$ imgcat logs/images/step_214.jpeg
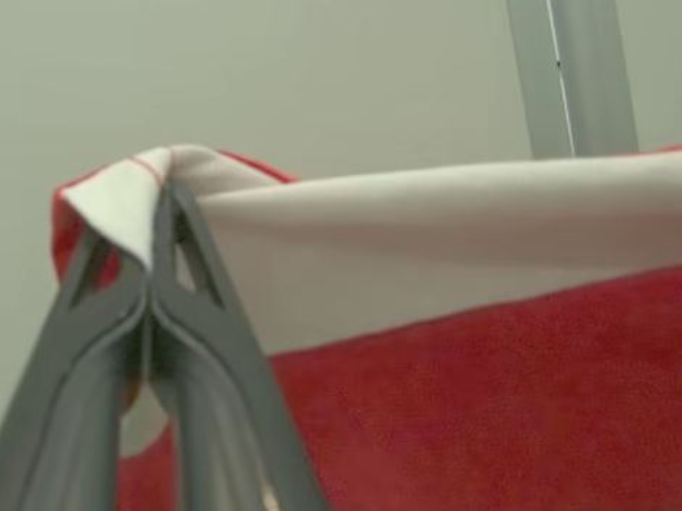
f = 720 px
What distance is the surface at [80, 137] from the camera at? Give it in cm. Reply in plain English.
Estimated at 42.5 cm.
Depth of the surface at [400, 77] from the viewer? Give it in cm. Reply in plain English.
Its depth is about 48.4 cm.
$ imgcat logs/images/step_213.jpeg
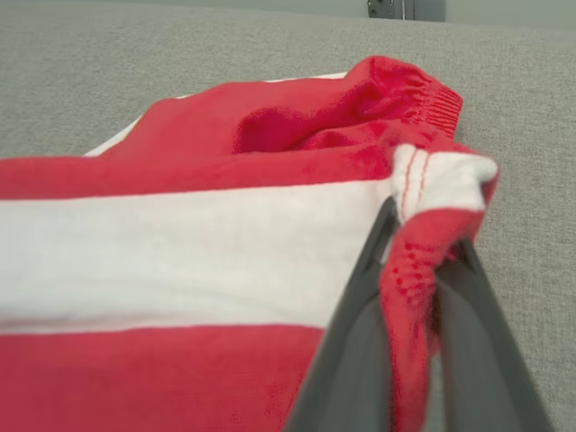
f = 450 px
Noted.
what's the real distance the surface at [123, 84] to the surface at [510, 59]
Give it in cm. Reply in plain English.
23.6 cm
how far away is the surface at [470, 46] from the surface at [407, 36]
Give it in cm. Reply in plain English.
Roughly 4.3 cm in a straight line.
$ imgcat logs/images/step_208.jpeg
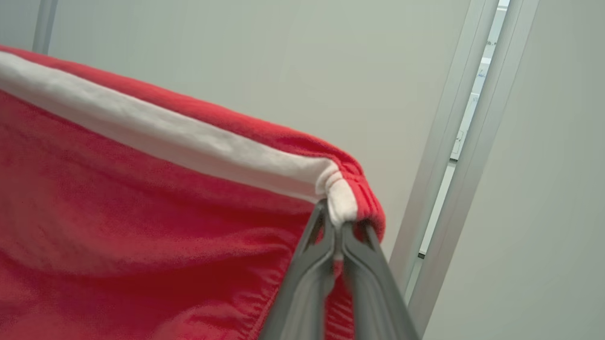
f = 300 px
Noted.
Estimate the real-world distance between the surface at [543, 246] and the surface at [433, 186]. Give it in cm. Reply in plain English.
I get 15.0 cm.
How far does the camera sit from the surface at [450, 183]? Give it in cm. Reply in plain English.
I'd say 38.1 cm.
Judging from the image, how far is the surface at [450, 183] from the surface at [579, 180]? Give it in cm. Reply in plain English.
They're about 14.6 cm apart.
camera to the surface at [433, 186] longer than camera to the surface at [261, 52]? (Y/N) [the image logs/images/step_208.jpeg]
N
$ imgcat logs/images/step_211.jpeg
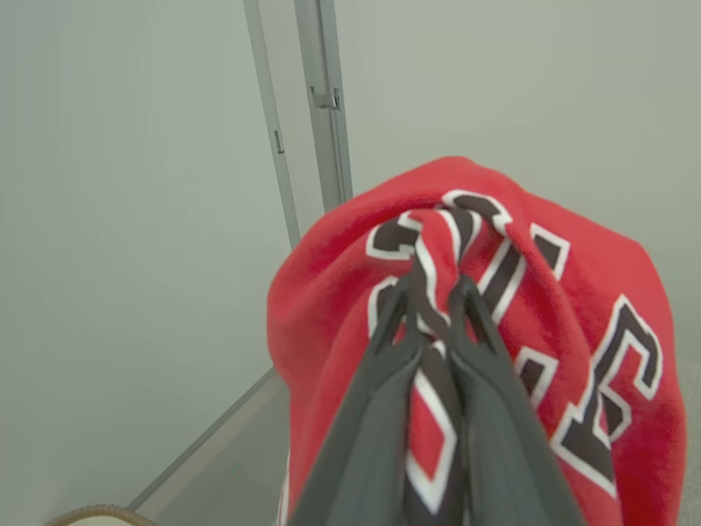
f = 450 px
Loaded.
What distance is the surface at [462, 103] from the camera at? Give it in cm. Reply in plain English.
The camera is 62.9 cm from the surface at [462, 103].
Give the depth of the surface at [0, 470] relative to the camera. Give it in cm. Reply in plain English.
Approximately 47.9 cm.
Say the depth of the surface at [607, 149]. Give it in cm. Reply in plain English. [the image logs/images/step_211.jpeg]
Around 53.6 cm.
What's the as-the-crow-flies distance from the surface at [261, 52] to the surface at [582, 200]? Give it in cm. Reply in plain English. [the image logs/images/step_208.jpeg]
I'd say 48.9 cm.
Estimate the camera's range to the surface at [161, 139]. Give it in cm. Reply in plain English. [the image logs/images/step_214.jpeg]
About 44.1 cm from the camera.
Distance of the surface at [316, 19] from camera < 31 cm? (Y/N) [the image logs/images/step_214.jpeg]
N
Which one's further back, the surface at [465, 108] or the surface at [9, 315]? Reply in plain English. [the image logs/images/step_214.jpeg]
the surface at [465, 108]
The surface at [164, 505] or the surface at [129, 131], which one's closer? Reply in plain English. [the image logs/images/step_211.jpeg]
The surface at [129, 131] is closer to the camera.
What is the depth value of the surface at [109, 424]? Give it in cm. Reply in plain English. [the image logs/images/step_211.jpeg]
57.5 cm from the camera.
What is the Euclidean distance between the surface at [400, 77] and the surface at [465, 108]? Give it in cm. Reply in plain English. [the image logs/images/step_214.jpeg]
They're about 4.8 cm apart.
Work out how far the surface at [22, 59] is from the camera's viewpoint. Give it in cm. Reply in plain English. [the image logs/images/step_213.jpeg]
Maybe 33.2 cm.
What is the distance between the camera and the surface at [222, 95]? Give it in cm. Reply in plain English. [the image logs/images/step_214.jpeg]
Maybe 45.0 cm.
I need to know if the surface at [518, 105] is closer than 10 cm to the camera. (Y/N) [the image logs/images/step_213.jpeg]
N
